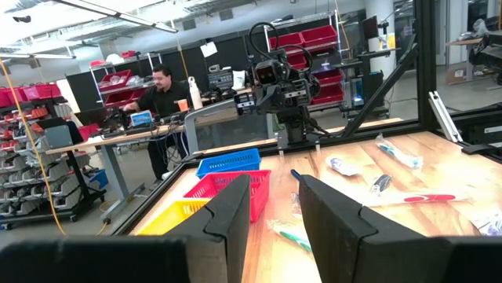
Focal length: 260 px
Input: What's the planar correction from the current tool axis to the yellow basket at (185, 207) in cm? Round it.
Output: 14 cm left, 21 cm down.
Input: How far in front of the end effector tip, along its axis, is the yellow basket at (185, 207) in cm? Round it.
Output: 30 cm.
